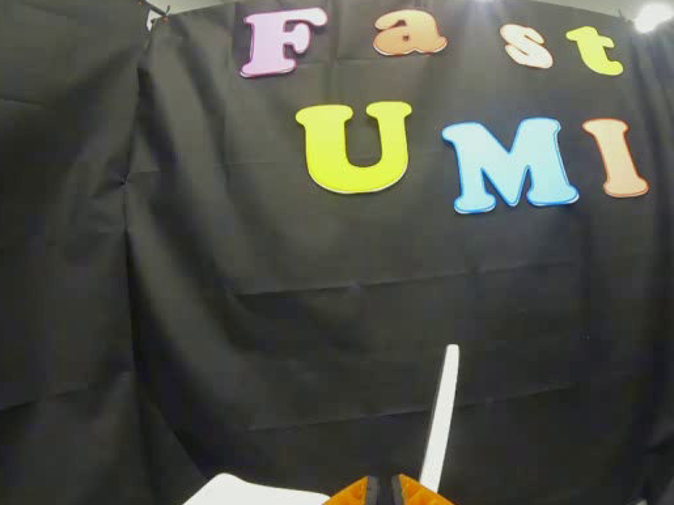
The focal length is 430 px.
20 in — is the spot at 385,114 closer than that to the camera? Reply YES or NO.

NO

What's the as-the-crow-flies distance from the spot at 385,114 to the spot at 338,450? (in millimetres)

~977 mm

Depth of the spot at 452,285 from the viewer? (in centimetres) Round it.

~99 cm

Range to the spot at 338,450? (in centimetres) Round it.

~96 cm

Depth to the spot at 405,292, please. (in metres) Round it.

~0.99 m

